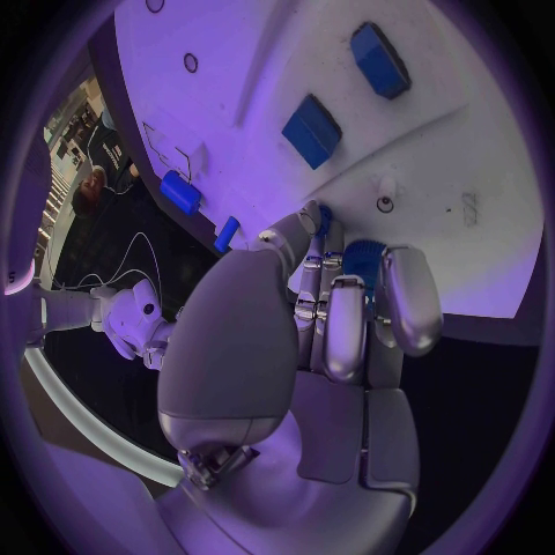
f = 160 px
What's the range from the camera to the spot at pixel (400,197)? 7.0 cm
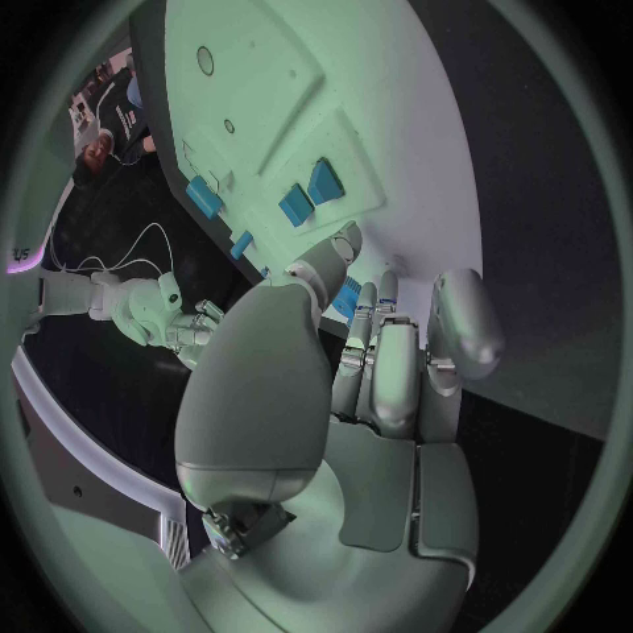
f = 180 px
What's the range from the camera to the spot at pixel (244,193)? 19.1 cm
